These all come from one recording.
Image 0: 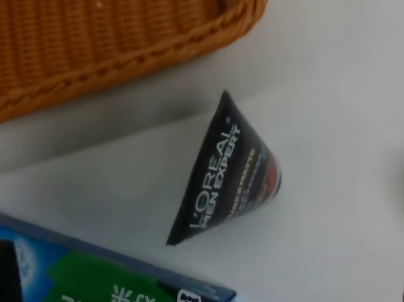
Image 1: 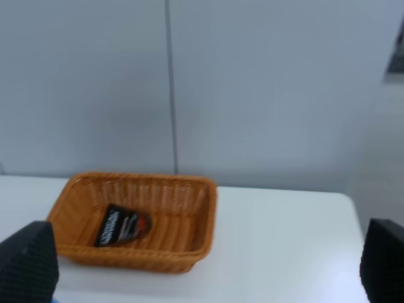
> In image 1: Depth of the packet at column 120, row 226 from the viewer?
0.659 m
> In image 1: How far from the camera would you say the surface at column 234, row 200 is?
0.842 m
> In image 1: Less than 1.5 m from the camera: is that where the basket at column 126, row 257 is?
Yes
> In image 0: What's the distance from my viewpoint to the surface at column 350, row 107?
0.332 m
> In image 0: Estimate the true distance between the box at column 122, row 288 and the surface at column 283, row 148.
0.147 m
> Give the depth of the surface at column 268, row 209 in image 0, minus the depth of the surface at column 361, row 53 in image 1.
-0.333 m
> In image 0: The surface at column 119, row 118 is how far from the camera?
0.384 m
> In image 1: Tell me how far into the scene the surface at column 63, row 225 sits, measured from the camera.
0.704 m
